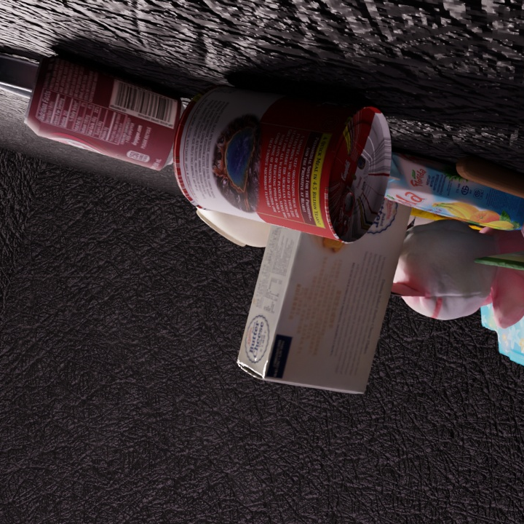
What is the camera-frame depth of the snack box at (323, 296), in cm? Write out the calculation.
Edges: (386, 200), (335, 391)
Actual span across the view ~ 17.2 cm
Span in pixels = sqrt((386 - 335)**2 + (391 - 200)**2) = 198 px
Focal length ~ 670 px
Distance = focal length * actual span / span in pixels = 670 * 17.2 / 198 = 58.2 cm
